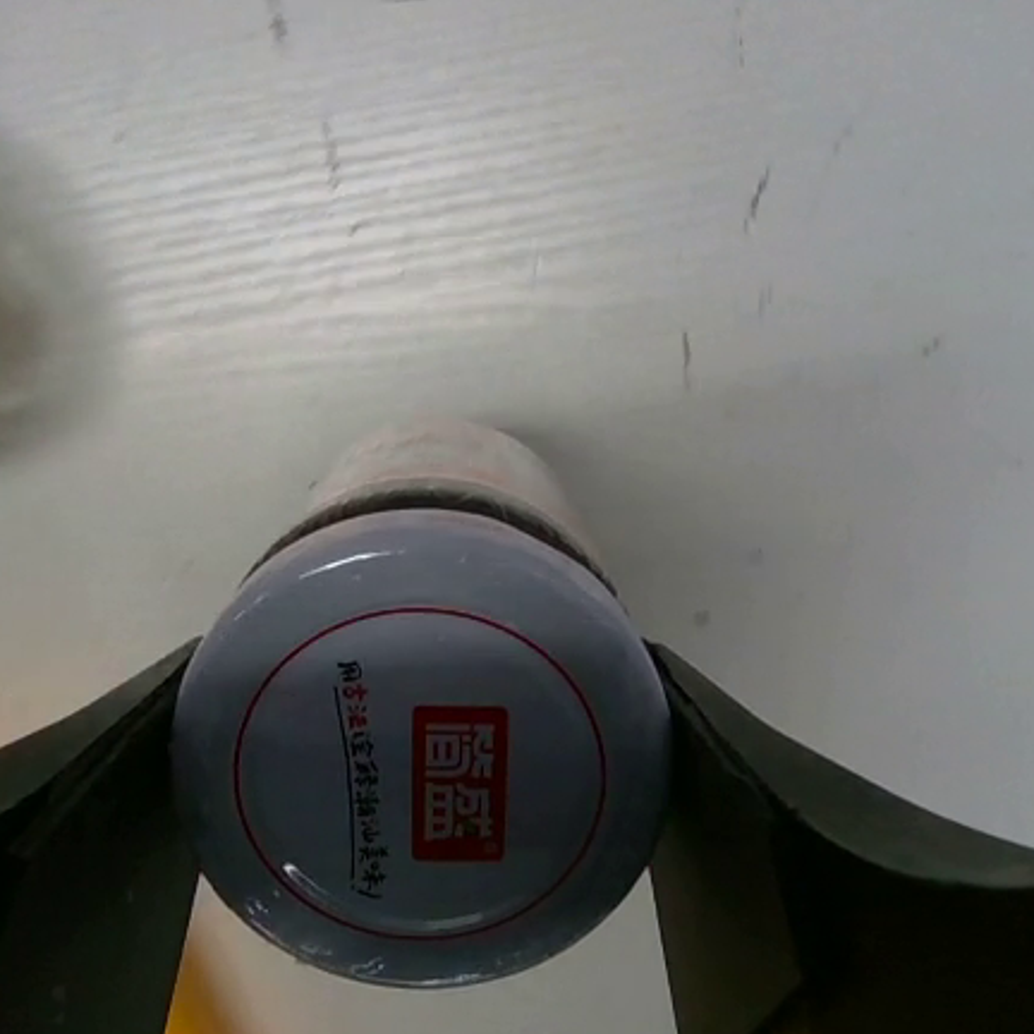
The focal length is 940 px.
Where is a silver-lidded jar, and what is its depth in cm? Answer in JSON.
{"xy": [420, 724], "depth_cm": 10.9}
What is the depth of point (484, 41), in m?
0.223
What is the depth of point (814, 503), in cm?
25.0
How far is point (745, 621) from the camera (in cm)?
25.7
